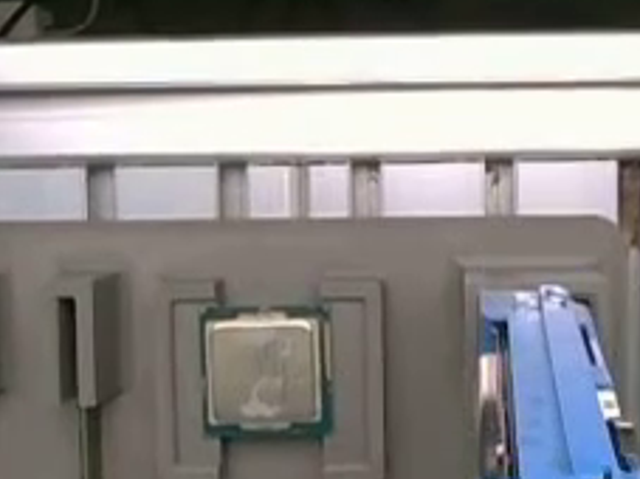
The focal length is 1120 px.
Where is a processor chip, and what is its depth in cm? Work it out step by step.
Location: (263, 353)
Endpoints: (266, 311), (266, 435)
Span in pixels = 435 - 311 = 124 px
Actual span ~ 3.6 cm
Distance = focal length * actual span / span in pixels = 1120 * 3.6 / 124 = 32.5 cm
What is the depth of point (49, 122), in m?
0.332
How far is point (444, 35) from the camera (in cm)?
33.3
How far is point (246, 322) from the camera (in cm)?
31.6
